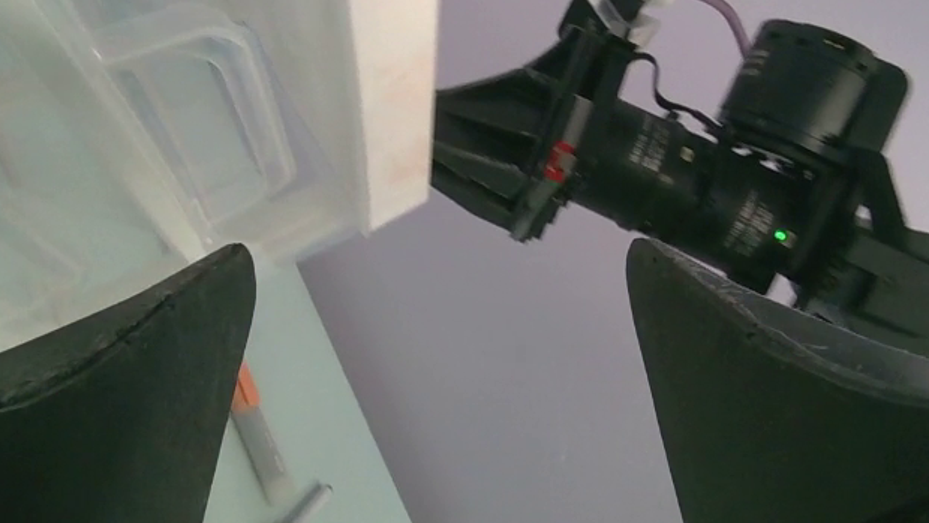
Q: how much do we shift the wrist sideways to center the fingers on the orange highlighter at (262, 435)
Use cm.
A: It comes to 13 centimetres to the left.
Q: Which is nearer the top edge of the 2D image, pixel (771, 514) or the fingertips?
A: The fingertips are nearer the top of the 2D image than pixel (771, 514).
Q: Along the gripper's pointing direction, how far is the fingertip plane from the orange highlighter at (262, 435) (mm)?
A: 76 millimetres or so.
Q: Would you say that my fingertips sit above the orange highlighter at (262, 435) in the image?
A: Yes.
